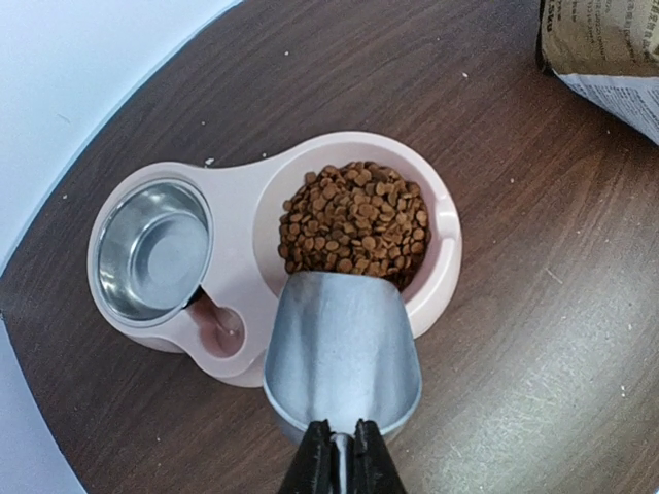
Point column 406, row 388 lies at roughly 11.2cm from the camera.
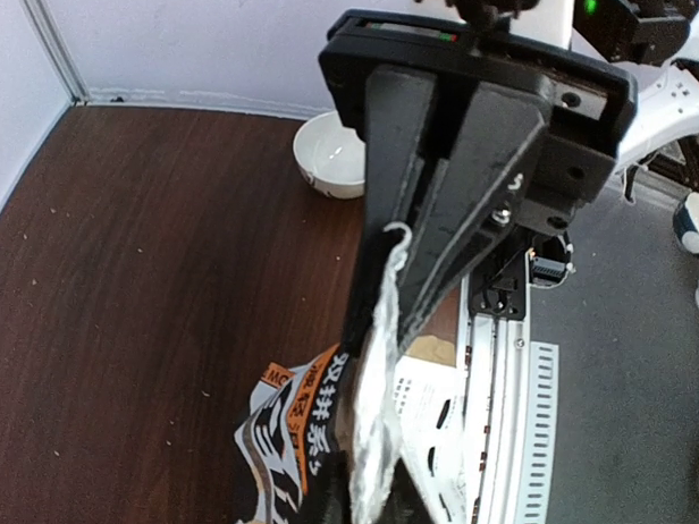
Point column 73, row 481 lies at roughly 29.6cm from the camera.
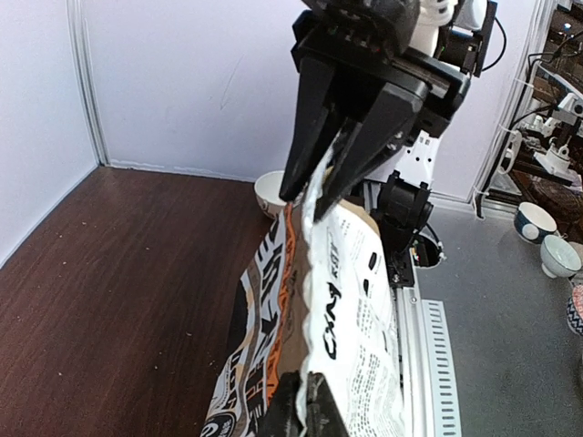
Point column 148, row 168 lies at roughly 76.6cm from the camera.
